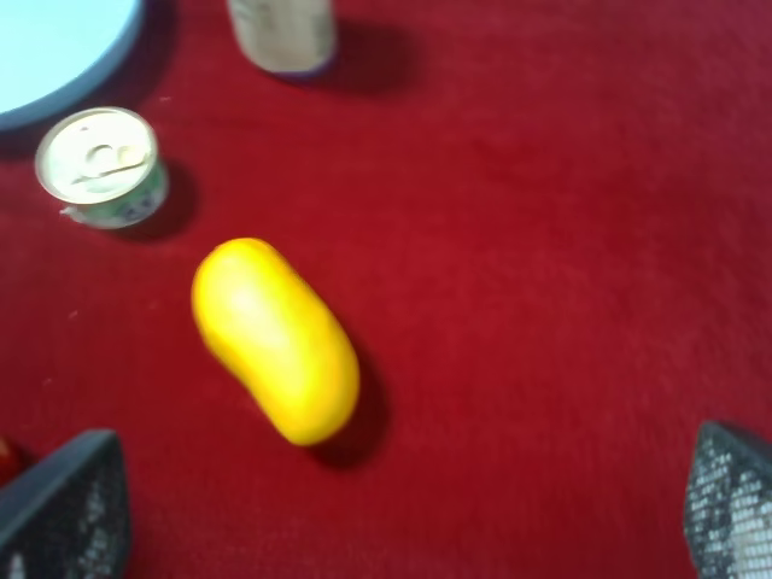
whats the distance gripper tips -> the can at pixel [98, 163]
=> 36 centimetres
